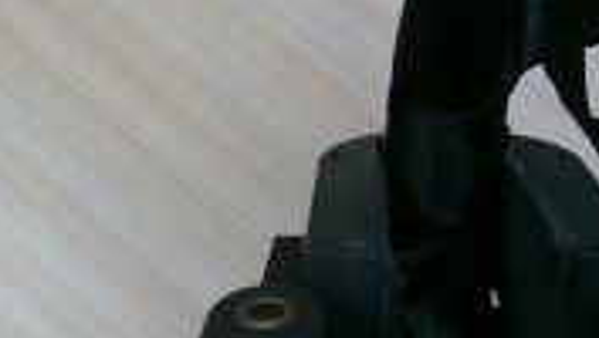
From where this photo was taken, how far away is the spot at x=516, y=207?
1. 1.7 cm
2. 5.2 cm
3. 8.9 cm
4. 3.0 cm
3
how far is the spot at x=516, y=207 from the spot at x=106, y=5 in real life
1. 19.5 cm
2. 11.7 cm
1
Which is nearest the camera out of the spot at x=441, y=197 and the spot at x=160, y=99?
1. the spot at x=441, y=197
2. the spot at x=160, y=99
1
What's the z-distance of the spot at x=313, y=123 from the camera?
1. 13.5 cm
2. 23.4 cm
2
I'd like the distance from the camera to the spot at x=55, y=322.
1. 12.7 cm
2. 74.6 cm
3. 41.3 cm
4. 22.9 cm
4
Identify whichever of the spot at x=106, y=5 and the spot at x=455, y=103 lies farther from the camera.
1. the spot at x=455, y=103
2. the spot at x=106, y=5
2
